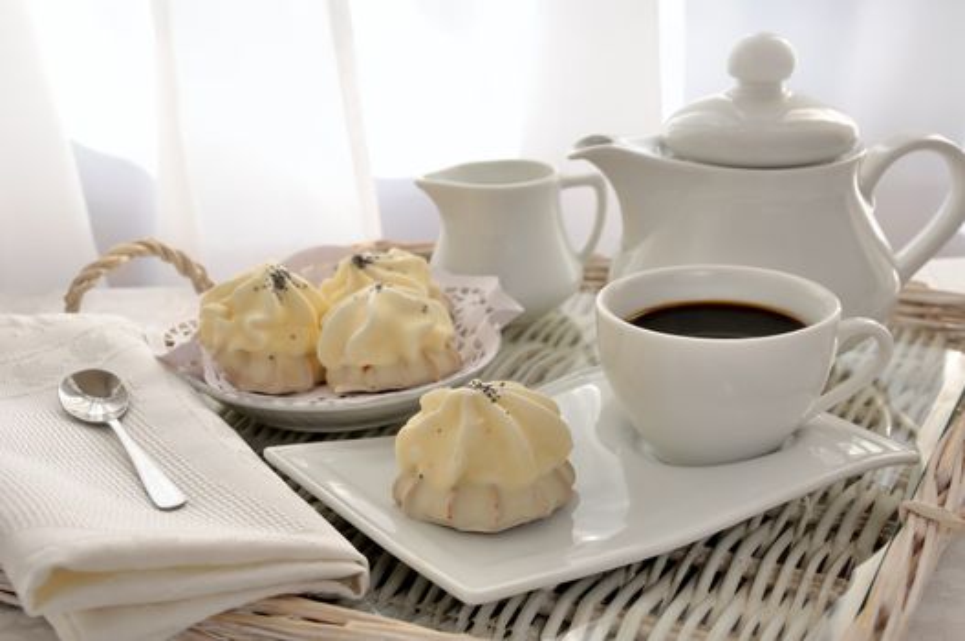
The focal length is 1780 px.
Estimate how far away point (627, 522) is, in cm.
62.1
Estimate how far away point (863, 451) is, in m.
0.652
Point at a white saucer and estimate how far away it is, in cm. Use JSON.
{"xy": [601, 502], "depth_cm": 63.5}
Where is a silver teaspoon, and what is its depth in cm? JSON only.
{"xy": [108, 411], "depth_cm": 68.2}
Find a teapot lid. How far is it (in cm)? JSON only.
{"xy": [758, 116], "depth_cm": 72.2}
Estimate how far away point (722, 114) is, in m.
0.728
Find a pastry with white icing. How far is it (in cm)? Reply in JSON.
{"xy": [484, 458], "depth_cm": 61.5}
